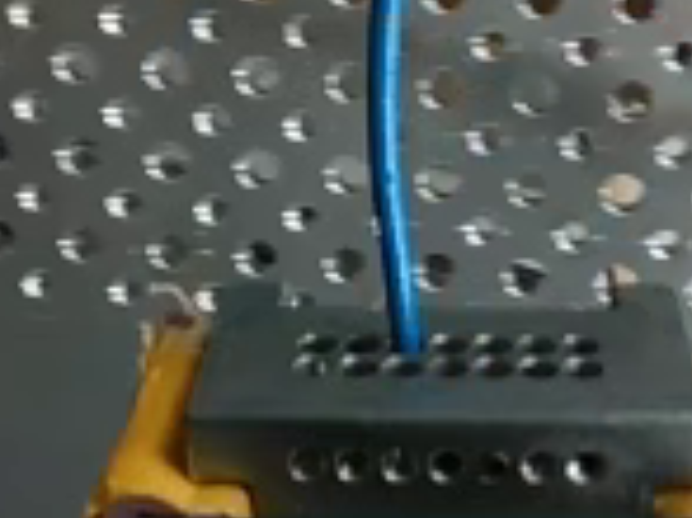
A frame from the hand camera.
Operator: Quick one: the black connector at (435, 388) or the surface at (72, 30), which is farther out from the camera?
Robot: The surface at (72, 30)
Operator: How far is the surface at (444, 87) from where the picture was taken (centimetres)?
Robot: 30.5 centimetres
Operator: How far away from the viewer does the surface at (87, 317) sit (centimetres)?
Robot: 32.8 centimetres
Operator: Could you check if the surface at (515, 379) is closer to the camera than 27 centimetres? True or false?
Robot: True
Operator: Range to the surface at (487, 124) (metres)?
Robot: 0.304 metres
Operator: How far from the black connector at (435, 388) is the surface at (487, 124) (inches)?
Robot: 7.5 inches
